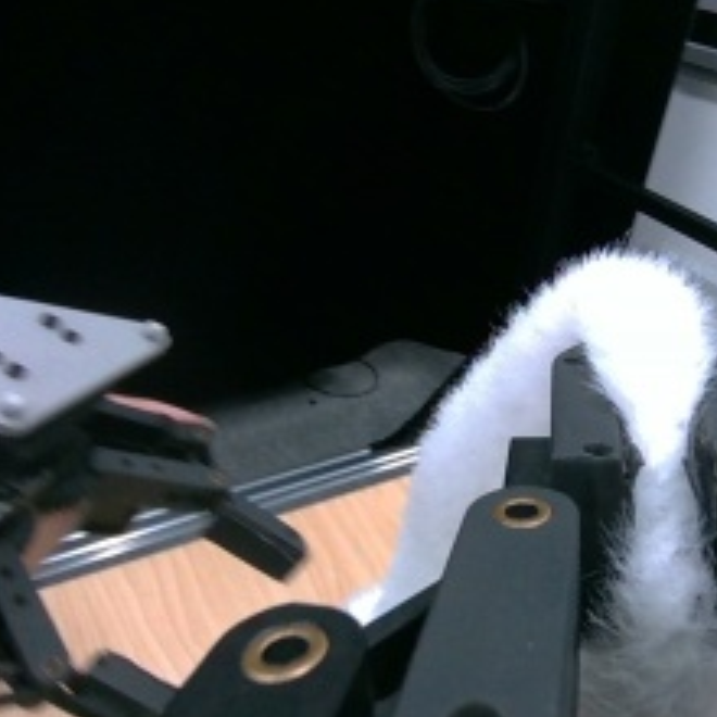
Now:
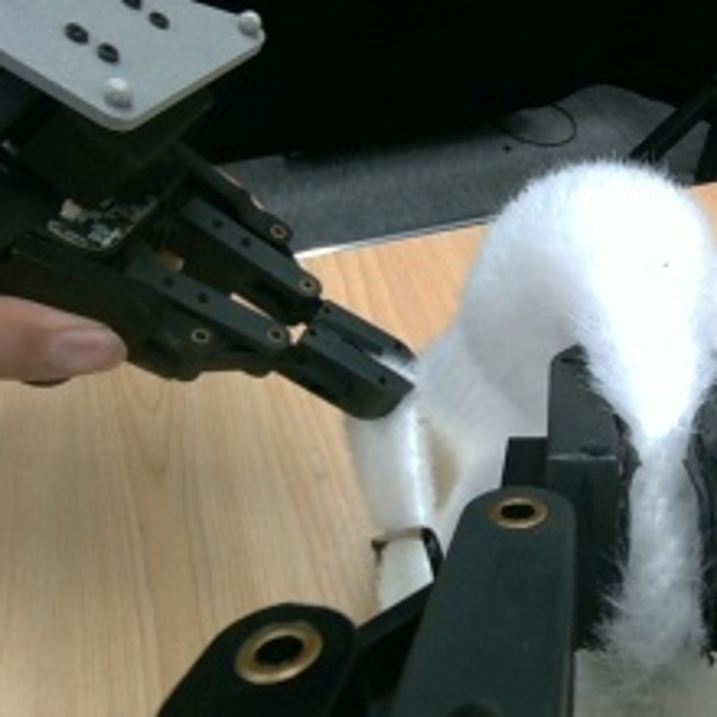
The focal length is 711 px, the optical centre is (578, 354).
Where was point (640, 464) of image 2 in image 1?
moved
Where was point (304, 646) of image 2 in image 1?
on the gripper
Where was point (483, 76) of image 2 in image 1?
[287, 342]
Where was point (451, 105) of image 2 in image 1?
[255, 369]
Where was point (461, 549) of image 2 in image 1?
on the gripper
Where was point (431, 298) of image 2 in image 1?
[237, 587]
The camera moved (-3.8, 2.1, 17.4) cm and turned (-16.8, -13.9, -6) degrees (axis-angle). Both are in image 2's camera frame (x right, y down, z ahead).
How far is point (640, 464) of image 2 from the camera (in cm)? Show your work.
Match in image 1: it moved, so can't triangulate
Estimated depth ≈ 9.1 cm
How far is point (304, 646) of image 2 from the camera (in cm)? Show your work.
Match in image 1: it moves with the camera, so can't triangulate
Estimated depth ≈ 5.5 cm
